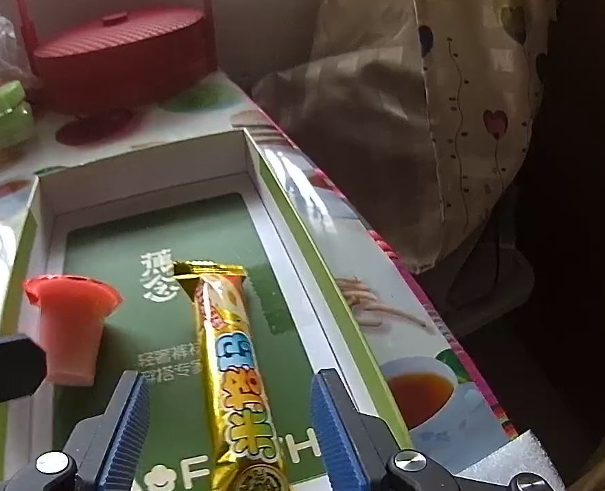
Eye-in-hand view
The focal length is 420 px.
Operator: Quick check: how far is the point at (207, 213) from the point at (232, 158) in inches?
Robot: 1.9 in
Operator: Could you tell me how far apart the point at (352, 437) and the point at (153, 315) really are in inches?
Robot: 5.7 in
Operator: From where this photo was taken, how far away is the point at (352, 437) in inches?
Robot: 3.4 in
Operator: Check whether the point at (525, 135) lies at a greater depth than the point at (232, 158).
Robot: Yes
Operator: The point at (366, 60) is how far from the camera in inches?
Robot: 22.3 in
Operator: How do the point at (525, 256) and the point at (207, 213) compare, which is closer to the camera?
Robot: The point at (207, 213)
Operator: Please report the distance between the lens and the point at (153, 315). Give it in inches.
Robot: 8.0 in
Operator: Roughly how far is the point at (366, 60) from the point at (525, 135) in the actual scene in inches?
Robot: 10.0 in
